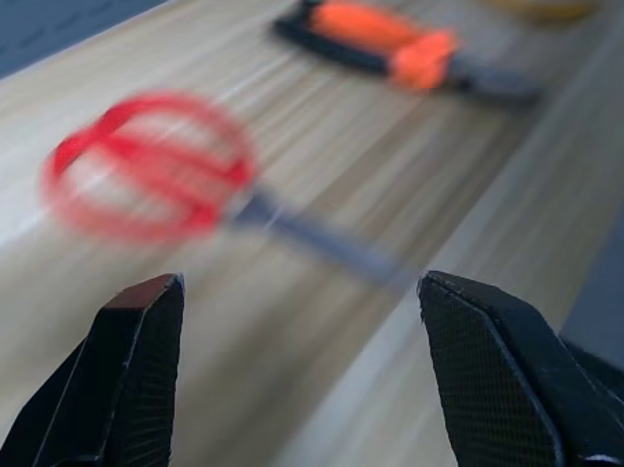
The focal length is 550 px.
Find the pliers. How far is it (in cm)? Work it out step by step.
Position in the image: (355, 35)
Endpoints: (292, 12), (538, 97)
Size in pixels = sqrt((538 - 292)^2 + (97 - 12)^2) = 260 px
True size: about 15.4 cm
Depth = focal length * true size / size in pixels = 550 * 15.4 / 260 = 32.6 cm
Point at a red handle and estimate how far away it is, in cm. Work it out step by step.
Position in the image: (147, 162)
Endpoints: (46, 166), (254, 166)
Size in pixels = 254 - 46 = 208 px
True size: about 9.7 cm
Depth = focal length * true size / size in pixels = 550 * 9.7 / 208 = 25.6 cm
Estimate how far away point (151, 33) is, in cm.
33.6
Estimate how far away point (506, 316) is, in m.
0.08
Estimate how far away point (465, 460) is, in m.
0.08
